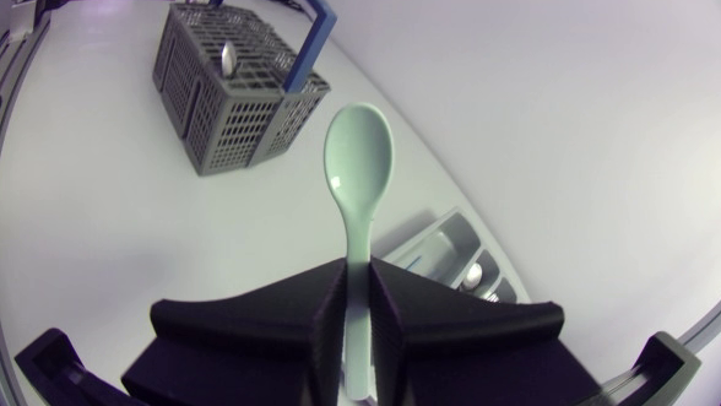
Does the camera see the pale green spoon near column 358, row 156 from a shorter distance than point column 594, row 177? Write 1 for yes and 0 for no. 1
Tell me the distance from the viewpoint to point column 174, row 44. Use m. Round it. around 0.24 m
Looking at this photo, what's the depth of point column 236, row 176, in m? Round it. around 0.31 m
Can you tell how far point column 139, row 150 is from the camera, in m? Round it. around 0.24 m
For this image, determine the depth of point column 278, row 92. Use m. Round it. around 0.24 m
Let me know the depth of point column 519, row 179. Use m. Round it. around 0.62 m
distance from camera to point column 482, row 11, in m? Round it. around 0.56 m
